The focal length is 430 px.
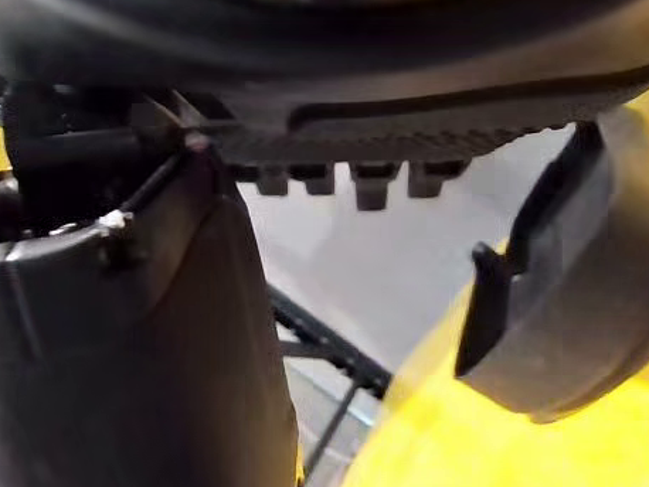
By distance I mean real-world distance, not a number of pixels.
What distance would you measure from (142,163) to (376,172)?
54 mm

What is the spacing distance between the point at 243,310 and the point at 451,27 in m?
0.05

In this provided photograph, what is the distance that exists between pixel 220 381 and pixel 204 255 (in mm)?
20

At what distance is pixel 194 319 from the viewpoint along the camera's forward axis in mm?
61

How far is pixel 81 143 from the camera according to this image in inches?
2.32

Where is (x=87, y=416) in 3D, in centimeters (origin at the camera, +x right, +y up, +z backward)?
(-3.0, -2.2, -5.4)

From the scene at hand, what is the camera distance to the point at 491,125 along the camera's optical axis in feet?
0.22

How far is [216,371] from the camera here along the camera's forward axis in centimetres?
6.5

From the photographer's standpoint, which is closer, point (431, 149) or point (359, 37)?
point (359, 37)

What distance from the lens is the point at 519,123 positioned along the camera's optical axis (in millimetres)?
67

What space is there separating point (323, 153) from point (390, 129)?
1.6 cm

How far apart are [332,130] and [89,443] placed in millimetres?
56

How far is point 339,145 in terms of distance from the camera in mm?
79

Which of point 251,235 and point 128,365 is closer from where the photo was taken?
point 128,365

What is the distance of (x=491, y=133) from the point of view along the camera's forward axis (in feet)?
0.24

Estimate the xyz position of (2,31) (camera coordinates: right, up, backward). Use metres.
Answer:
(-0.041, 0.027, -0.051)

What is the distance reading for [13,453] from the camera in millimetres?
55

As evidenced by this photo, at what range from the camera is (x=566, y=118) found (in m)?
0.07

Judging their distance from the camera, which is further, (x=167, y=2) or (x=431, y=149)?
(x=431, y=149)

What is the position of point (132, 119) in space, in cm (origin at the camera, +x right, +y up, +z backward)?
(-2.8, 1.8, -5.9)
